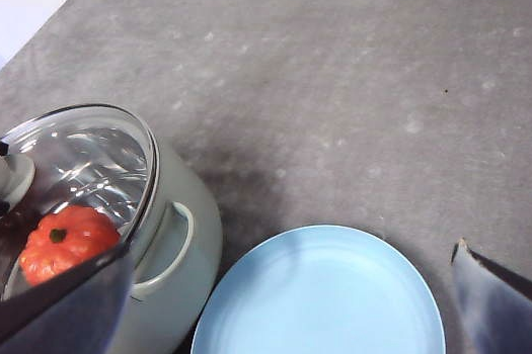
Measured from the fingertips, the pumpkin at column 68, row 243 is 309 millimetres away.
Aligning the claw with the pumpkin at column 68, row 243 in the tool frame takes 185 millimetres to the left and 123 millimetres down.
